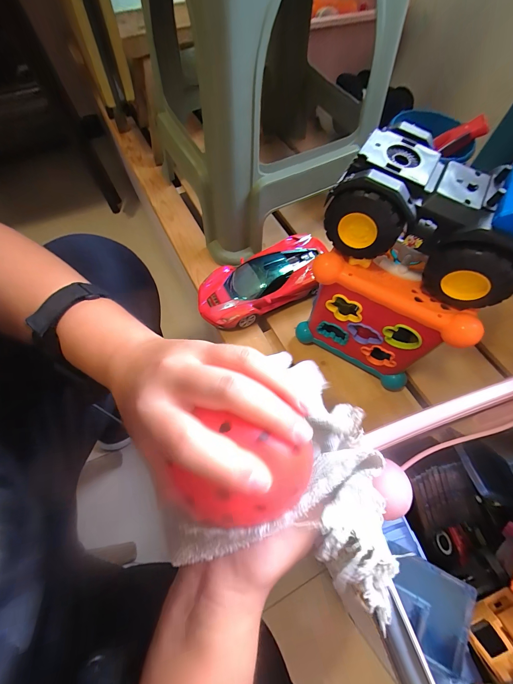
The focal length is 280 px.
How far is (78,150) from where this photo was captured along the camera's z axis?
2.945 feet

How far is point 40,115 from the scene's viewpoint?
2.584 ft

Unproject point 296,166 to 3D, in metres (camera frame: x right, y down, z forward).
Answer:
(0.069, -0.305, 0.493)

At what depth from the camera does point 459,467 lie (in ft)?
1.041

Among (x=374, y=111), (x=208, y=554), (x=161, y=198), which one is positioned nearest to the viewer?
(x=208, y=554)

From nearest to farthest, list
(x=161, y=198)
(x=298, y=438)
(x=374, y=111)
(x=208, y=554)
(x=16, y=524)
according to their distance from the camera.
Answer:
1. (x=298, y=438)
2. (x=208, y=554)
3. (x=16, y=524)
4. (x=374, y=111)
5. (x=161, y=198)

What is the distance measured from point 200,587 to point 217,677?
0.144 ft

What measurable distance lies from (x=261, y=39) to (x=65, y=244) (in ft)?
1.179

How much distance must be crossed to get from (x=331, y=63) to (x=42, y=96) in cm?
72.7

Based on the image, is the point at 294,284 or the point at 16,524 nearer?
the point at 16,524

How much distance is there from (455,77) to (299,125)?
21.22 inches

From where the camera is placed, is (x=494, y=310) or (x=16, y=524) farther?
(x=494, y=310)

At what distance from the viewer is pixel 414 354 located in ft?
1.271

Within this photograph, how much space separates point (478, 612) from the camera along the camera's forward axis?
0.264 metres

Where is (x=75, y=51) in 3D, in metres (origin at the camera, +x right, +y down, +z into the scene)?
(-0.564, -0.901, 0.883)

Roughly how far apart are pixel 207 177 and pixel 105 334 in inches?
15.25

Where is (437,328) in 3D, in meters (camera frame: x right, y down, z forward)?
(0.205, -0.015, 0.321)

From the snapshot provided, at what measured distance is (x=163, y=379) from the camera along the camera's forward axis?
0.596 ft

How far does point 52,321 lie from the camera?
257mm

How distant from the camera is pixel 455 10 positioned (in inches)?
28.06

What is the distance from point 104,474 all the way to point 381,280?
76.3 centimetres

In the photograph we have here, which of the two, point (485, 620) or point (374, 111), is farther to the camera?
point (374, 111)

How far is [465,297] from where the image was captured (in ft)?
0.992
